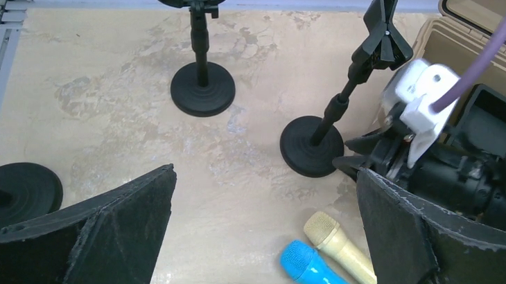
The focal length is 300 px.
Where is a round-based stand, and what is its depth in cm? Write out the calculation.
Position in the image: (203, 101)
Edge pixels: (170, 89), (235, 89)
Apparent size = 235 - 170 = 65 px
Real size ≈ 10.7 cm
Distance = focal length · real size / apparent size = 300 · 10.7 / 65 = 49.4 cm
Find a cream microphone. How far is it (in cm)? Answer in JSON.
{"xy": [324, 231], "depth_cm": 40.4}
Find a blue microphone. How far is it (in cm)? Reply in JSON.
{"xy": [305, 267], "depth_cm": 37.6}
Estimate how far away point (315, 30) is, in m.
0.65
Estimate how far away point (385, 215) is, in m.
0.11
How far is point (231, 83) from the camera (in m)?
0.53
